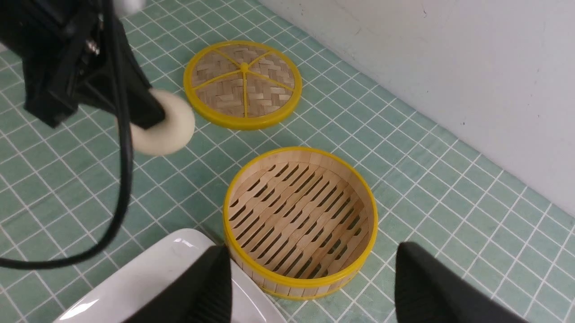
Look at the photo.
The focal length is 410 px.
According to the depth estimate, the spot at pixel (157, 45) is 83.5 cm from the camera.
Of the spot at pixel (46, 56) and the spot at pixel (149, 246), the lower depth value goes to the spot at pixel (46, 56).
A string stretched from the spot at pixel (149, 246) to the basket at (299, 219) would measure 22.2 cm.
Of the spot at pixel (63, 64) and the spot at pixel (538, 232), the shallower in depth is the spot at pixel (63, 64).
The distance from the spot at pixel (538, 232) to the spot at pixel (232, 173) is 51.8 cm.
